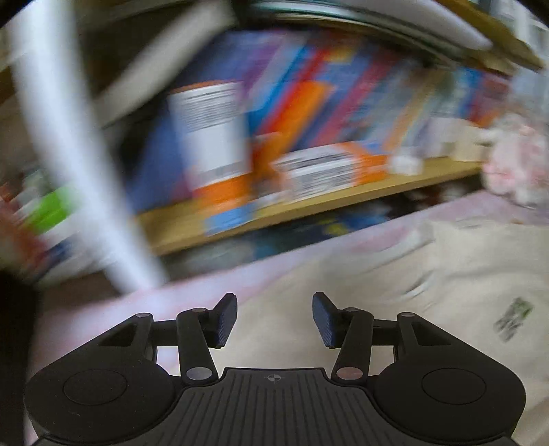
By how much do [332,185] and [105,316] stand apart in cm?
29.7

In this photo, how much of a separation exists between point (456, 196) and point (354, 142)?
21.7 cm

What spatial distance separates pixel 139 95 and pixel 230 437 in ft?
0.74

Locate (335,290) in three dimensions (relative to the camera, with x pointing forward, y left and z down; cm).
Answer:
(23.5, -5.8, 5.6)

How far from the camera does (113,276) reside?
0.883ft

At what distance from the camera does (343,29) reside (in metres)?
0.21

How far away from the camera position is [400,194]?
0.34m

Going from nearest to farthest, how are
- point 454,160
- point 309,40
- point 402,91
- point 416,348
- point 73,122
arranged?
1. point 416,348
2. point 73,122
3. point 309,40
4. point 402,91
5. point 454,160

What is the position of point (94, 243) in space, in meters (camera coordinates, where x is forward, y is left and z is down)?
(0.262, 0.226, 0.015)

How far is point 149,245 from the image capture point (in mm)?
243

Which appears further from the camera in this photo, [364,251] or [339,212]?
[339,212]

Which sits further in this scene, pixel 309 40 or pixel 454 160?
pixel 454 160

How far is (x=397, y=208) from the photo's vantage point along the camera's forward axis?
33.0 cm

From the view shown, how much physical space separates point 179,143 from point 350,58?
222 millimetres

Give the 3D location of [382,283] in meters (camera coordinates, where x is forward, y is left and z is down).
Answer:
(0.235, -0.107, 0.052)

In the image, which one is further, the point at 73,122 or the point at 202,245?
the point at 202,245

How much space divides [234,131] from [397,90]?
9.68 inches

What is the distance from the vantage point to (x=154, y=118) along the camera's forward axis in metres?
0.22

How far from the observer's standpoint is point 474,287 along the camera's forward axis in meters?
0.21

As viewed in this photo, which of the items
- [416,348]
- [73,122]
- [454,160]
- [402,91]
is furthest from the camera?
[454,160]

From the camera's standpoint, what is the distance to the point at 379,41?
9.06 inches

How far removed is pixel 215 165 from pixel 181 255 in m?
0.11

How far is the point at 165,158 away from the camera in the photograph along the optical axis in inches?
10.11
